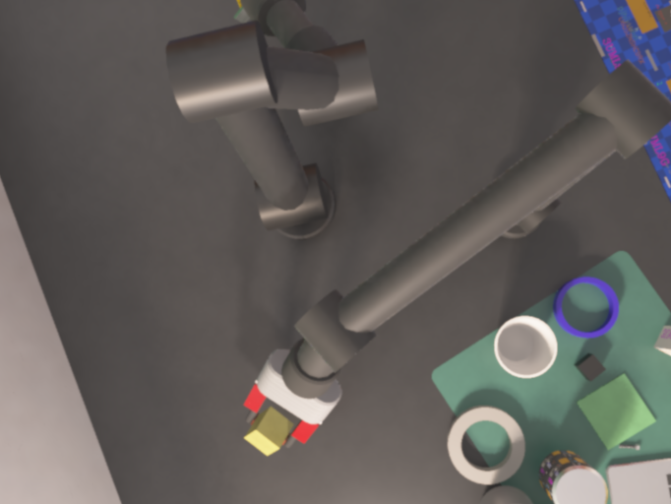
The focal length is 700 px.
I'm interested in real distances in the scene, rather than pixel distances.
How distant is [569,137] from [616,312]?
471 mm

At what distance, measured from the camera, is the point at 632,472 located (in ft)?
3.411

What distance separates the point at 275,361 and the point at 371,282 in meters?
0.196

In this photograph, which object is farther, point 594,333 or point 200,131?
point 200,131

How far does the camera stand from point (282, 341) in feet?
3.681

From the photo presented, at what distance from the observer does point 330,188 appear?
1.101 metres

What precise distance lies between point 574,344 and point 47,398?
80.5cm

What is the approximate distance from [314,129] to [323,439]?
49.8 centimetres

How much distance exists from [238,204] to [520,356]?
1.673 feet

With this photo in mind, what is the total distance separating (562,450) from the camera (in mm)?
1060

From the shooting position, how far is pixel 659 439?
1.050 meters

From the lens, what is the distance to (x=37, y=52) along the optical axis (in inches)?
47.44

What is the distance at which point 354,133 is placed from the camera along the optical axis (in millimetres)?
1136

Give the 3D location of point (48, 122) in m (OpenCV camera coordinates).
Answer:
(-0.489, -0.221, 1.193)

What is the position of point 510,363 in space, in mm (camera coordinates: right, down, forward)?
(261, 167, 1047)

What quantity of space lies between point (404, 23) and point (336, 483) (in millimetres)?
746

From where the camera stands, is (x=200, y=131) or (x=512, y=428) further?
(x=200, y=131)

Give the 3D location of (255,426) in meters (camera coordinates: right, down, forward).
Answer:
(-0.115, 0.250, 0.999)

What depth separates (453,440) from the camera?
1.058 m

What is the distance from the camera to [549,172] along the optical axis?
0.676 metres
